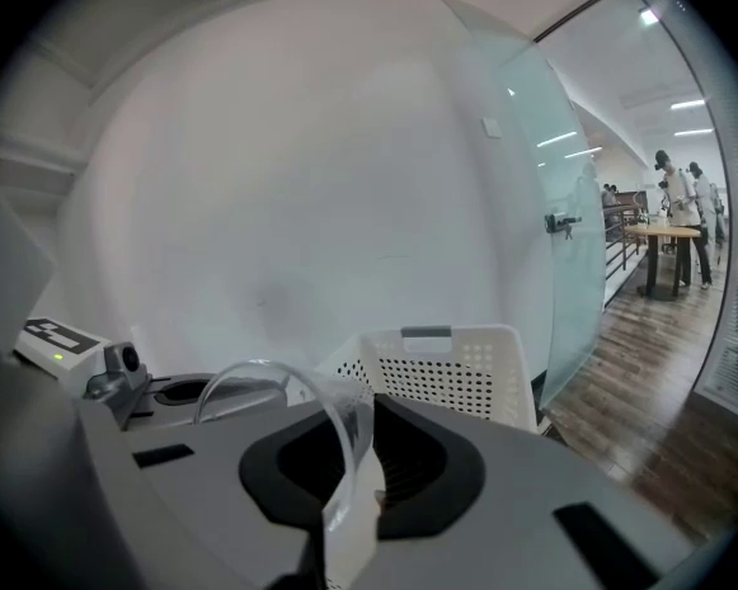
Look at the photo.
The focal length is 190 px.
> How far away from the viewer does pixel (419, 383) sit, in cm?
Around 31.1 centimeters.
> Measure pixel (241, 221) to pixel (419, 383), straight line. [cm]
roughly 64.8 centimeters
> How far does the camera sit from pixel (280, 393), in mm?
Pixel (280, 393) sits about 122 millimeters away.
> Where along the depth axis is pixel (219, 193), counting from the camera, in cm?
48.1 centimeters.
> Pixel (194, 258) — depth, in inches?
It's roughly 19.7 inches from the lens.
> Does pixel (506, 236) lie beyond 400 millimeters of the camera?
yes
